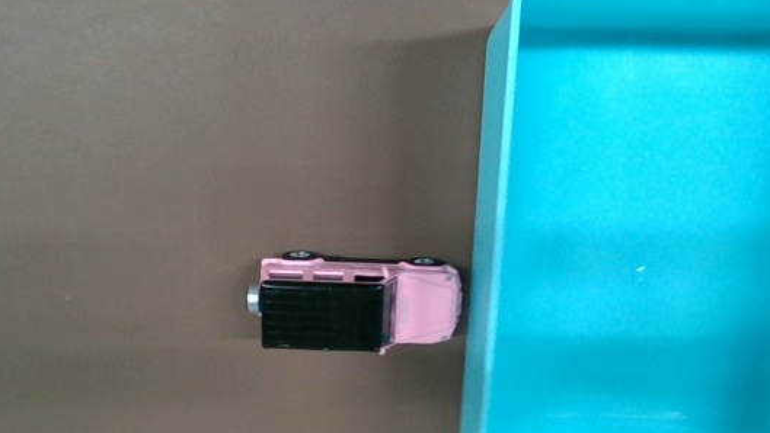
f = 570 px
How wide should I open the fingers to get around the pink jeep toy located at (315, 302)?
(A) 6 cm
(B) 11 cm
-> (A) 6 cm
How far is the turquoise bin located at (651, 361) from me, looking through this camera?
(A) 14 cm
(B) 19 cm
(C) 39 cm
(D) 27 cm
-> (C) 39 cm
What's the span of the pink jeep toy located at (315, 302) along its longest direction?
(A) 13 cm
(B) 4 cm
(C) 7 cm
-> (A) 13 cm
